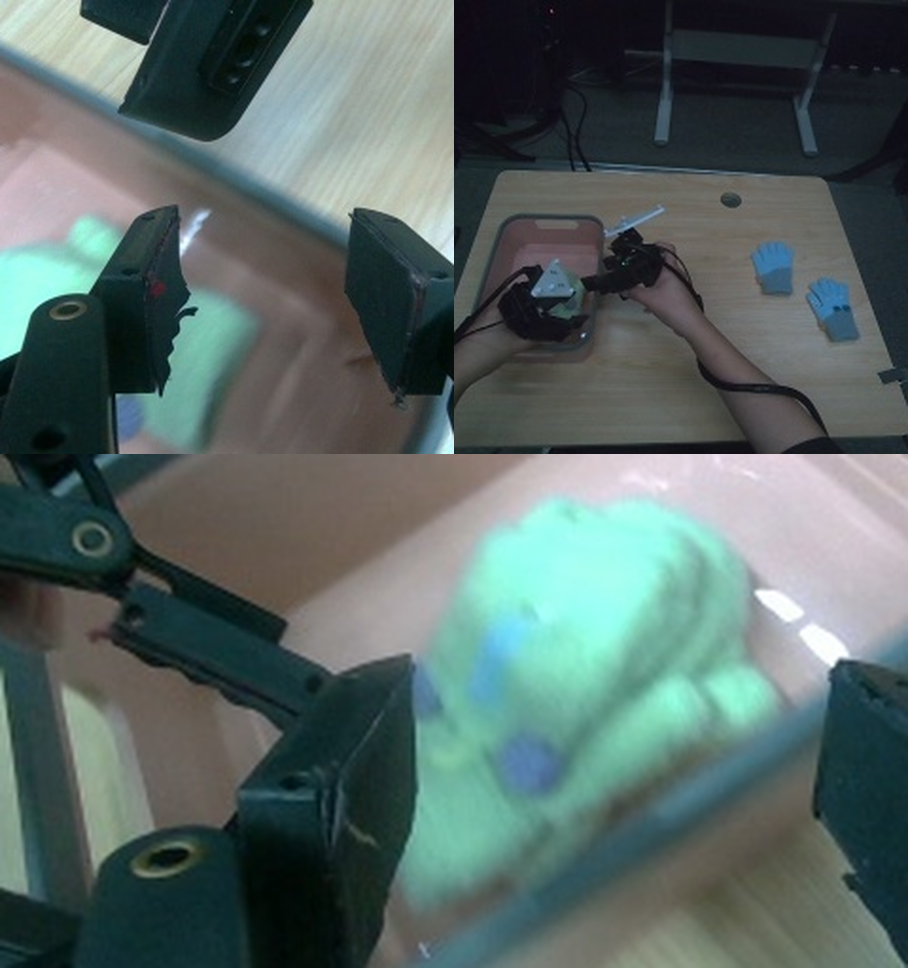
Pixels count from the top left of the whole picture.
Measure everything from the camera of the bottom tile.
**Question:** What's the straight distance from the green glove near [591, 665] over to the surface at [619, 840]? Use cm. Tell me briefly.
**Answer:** Around 6.8 cm.

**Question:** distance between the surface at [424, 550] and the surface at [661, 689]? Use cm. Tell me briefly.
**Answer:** 13.2 cm or so.

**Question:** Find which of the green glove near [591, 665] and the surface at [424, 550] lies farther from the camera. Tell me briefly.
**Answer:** Farther: the surface at [424, 550]

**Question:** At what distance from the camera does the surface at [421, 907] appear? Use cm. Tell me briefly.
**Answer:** 21.9 cm.

